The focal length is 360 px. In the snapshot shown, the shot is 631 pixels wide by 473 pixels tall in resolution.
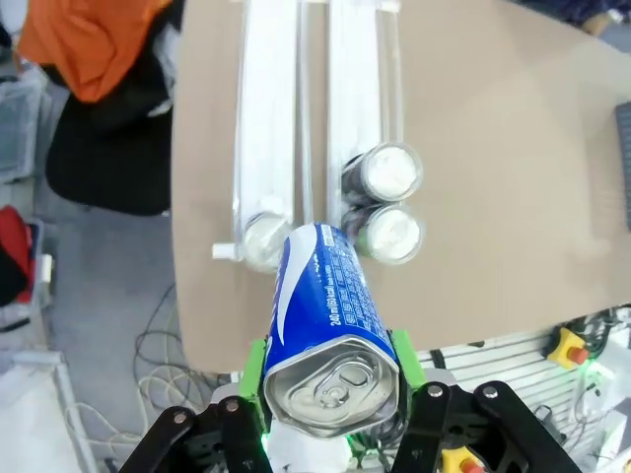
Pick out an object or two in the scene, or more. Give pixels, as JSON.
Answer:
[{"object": "slim blue-and-white aluminium can", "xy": [324, 297]}]

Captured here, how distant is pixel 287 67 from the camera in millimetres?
435

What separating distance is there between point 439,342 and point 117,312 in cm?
126.4

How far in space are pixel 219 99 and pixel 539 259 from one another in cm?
55.1

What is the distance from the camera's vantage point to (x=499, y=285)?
509mm

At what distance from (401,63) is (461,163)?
170mm

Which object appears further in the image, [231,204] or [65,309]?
[65,309]

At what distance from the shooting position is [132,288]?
1.29m

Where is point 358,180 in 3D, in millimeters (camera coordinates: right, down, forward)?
(40, -59, 338)

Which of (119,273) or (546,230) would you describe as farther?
(119,273)

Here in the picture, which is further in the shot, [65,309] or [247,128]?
[65,309]

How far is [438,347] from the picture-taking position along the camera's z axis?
0.50 meters

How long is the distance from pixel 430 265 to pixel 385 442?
36.7 cm

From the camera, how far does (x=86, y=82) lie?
2.513ft

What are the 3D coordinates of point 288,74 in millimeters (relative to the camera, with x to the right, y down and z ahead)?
(-37, -221, 436)

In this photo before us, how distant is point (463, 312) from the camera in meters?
0.50

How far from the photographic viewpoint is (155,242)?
129.3 cm

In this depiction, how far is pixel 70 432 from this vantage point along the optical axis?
3.990 feet
